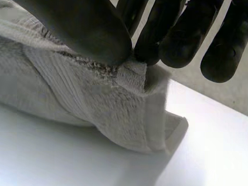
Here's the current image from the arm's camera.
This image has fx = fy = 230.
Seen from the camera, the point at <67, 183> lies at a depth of 26.8 cm.
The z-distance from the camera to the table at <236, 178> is 35.4 cm.
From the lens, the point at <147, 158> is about 32.8 cm away.
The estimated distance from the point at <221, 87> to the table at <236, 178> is 29.8 cm.
